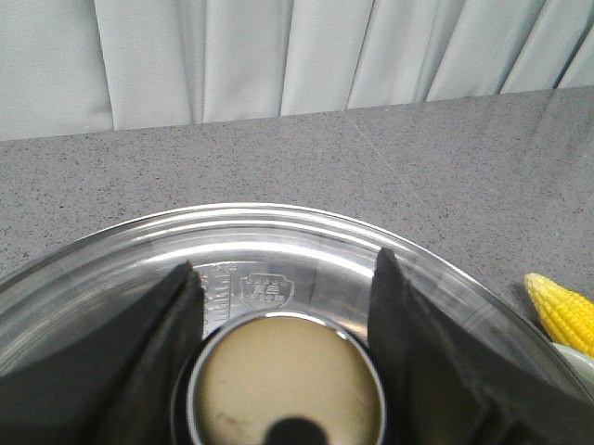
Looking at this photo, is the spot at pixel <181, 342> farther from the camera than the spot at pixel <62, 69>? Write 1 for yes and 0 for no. 0
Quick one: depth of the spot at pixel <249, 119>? 21 inches
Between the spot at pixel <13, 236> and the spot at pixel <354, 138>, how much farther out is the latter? 7 inches
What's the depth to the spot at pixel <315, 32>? 20 inches
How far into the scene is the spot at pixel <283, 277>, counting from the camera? 9 inches
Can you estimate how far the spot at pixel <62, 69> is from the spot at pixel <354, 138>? 12 inches
